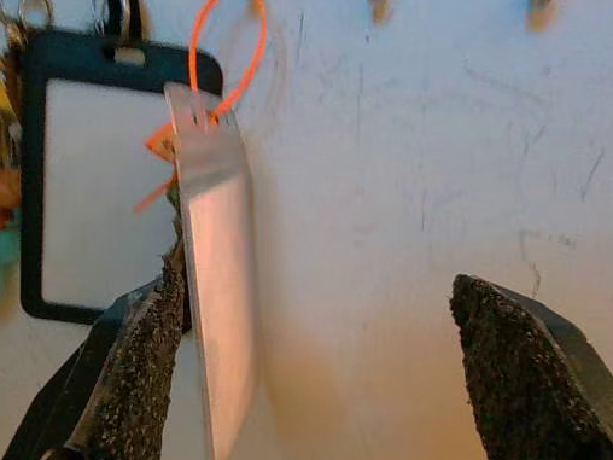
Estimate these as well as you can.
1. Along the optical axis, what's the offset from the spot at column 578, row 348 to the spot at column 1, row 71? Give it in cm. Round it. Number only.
8
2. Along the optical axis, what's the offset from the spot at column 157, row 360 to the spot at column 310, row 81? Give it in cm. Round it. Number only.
6
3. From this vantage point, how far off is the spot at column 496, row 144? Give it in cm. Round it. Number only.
14
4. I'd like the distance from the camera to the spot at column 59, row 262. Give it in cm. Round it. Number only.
16
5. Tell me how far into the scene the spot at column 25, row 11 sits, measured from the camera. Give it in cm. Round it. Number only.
16
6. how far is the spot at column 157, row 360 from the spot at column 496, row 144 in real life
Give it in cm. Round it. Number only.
11
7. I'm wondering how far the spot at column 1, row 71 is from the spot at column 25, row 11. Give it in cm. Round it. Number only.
2
